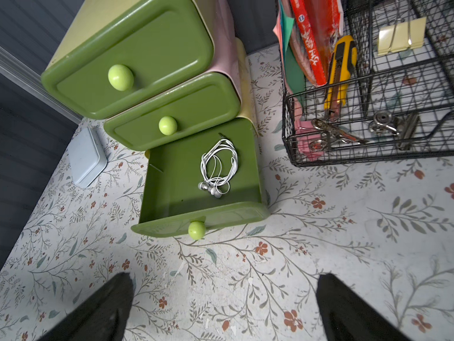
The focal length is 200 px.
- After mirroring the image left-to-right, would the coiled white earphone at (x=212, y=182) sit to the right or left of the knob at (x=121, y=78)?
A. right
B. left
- B
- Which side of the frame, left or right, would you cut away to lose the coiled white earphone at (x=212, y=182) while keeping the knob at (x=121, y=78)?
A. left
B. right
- B
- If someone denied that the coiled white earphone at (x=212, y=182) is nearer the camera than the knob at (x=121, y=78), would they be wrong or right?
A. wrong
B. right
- B
